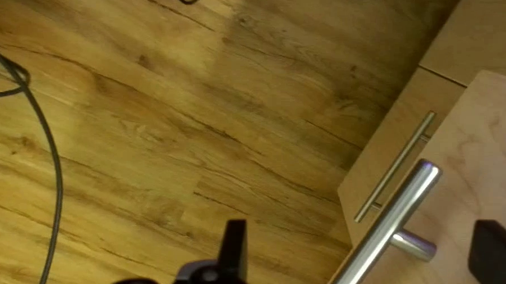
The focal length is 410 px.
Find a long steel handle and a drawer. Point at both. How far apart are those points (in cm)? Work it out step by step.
Long steel handle: at (429, 117), depth ≈ 61.7 cm
Drawer: at (432, 93), depth ≈ 70.8 cm
Offset across the image ≈ 6.6 cm
Depth offset = 70.8 − 61.7 = 9.1 cm
Distance = √(offset across the image² + depth offset²) = √(6.6² + 9.1²) = 11.2 cm
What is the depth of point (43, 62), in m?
0.913
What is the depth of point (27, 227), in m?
1.071
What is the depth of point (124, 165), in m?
1.004
